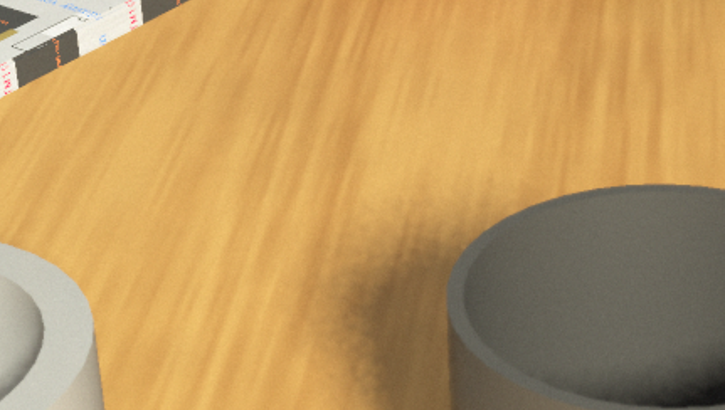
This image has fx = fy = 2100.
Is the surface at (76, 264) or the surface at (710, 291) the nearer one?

The surface at (710, 291)

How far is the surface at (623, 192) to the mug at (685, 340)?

3.6 cm

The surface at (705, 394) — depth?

41.6 cm

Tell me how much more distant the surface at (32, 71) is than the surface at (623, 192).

25.5 cm

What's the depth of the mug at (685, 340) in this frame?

41.2 cm

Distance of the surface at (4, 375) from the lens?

47.4 cm

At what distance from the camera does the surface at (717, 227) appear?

39.7 cm

